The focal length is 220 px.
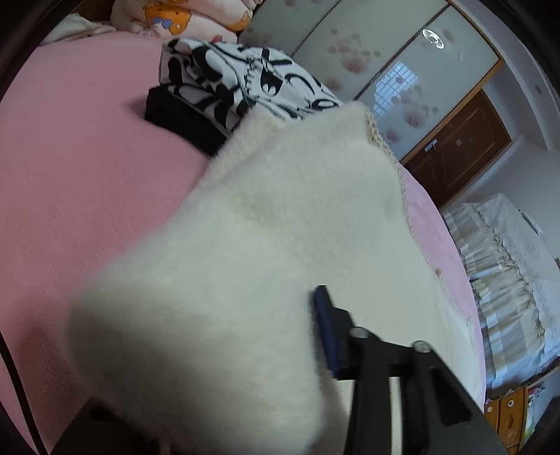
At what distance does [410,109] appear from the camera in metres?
1.401

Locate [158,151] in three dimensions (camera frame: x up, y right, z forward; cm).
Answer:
(7.8, -10.9, 16.2)

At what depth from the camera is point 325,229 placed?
14.4 centimetres

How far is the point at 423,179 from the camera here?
2262 mm

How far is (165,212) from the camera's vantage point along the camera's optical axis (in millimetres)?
133

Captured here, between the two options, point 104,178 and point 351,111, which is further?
point 351,111

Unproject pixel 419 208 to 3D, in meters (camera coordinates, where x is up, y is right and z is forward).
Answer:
(0.112, 0.532, 0.691)

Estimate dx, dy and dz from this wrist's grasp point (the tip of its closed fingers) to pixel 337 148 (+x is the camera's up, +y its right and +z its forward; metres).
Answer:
(0.107, 0.048, 0.029)

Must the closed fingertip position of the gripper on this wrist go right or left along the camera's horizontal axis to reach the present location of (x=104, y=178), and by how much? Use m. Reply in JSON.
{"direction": "left", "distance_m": 0.127}

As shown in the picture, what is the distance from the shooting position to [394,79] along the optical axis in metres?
1.282

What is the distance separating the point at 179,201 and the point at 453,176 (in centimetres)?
313.9

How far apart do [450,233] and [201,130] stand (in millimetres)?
1861

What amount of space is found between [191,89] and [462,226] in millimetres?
1898

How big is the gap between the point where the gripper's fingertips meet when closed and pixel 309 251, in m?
0.033

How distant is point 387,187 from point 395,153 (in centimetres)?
195.7

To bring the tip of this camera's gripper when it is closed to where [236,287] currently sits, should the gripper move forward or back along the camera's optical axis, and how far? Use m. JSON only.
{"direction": "back", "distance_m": 0.031}

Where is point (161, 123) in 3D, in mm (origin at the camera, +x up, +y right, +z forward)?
(124, -127, 184)

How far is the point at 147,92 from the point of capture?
0.673 ft

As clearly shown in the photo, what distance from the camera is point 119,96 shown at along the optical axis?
17.0 cm

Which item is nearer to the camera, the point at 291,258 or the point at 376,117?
the point at 291,258

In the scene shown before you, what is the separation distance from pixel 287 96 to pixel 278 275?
20.6cm

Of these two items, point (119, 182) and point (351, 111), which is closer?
point (119, 182)

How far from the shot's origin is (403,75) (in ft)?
4.004

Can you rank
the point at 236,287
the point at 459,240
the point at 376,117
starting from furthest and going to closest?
the point at 376,117
the point at 459,240
the point at 236,287

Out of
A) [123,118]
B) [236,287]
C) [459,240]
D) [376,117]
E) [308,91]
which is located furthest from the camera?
[376,117]

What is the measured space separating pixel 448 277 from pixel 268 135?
556 mm

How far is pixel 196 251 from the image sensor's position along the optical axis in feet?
0.326
